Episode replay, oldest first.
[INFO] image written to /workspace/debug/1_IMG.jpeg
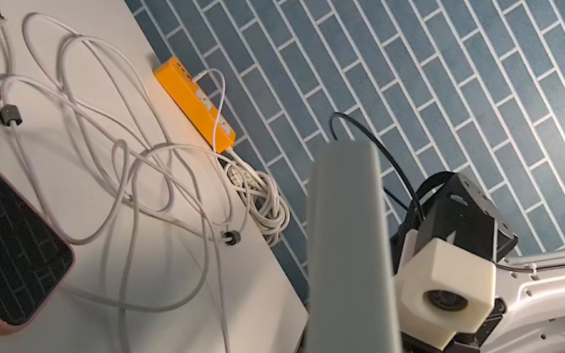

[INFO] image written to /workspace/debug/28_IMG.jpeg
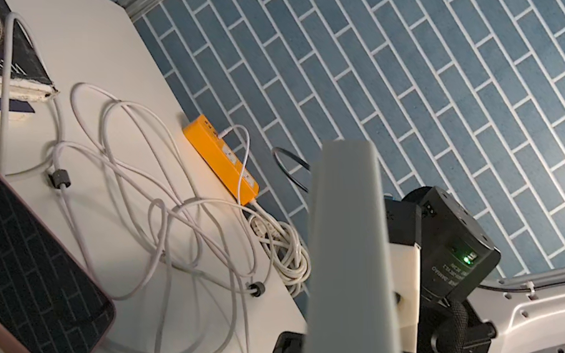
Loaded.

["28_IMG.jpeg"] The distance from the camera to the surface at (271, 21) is 74.0 centimeters.
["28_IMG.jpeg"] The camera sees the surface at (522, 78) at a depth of 64.9 centimeters.
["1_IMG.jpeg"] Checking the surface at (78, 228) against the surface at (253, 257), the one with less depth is the surface at (78, 228).
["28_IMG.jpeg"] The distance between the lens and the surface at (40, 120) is 41.1 centimeters.
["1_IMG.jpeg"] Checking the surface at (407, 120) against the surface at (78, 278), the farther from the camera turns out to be the surface at (407, 120).
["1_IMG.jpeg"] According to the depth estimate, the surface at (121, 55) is 54.9 centimeters from the camera.
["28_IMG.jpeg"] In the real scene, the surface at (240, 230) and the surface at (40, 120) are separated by 32.1 centimeters, point to point.
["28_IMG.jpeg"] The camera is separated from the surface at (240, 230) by 66.6 centimeters.
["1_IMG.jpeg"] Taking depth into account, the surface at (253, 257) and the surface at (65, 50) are 34.1 centimeters apart.
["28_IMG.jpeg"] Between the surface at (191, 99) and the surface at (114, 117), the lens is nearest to the surface at (114, 117).
